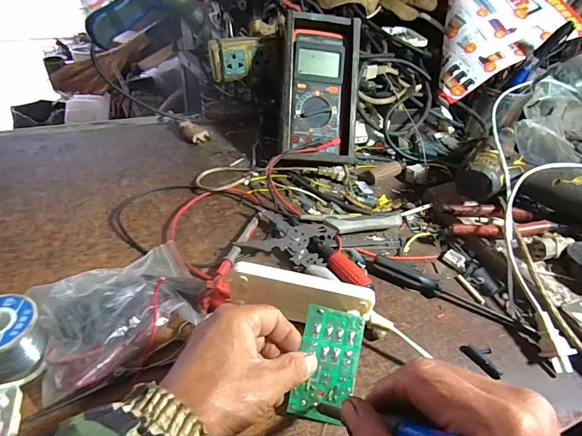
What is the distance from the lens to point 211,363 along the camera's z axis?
24.2 cm

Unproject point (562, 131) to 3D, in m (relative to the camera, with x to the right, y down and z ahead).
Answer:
(0.460, -0.146, 0.609)

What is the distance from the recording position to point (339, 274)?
380 millimetres

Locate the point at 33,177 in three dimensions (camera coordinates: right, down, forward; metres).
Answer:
(-0.326, -0.052, 0.479)

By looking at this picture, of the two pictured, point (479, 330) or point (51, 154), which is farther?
point (51, 154)

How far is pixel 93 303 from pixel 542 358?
0.411 m

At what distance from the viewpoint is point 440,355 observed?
1.115ft

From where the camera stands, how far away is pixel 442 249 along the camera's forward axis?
0.453 m

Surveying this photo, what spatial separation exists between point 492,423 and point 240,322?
0.554 feet

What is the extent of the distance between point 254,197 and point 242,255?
102 mm

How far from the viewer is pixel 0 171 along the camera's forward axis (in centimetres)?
47.7

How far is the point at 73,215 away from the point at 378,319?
0.361 meters

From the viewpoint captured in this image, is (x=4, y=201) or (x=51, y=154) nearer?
(x=4, y=201)

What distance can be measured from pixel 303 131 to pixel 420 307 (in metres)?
0.292

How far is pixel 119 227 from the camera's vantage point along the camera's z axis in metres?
0.429

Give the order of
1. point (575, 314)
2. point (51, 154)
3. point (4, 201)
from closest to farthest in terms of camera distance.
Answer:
1. point (575, 314)
2. point (4, 201)
3. point (51, 154)

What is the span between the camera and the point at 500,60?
580 millimetres

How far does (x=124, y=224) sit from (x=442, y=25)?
637 mm

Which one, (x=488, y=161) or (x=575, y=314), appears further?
(x=488, y=161)

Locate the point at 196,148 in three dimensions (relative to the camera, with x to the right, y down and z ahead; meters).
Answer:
(-0.144, -0.107, 0.572)

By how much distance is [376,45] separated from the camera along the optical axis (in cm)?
64.8

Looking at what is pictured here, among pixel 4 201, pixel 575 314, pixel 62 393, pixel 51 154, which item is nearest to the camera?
pixel 62 393

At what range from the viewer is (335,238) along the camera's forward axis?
437mm
